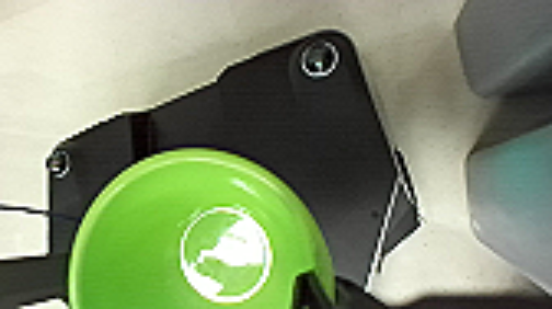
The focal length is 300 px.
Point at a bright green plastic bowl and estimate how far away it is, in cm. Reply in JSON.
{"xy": [198, 238], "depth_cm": 17.3}
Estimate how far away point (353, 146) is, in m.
0.397
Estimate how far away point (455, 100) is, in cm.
57.4
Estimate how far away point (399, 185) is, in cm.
36.9
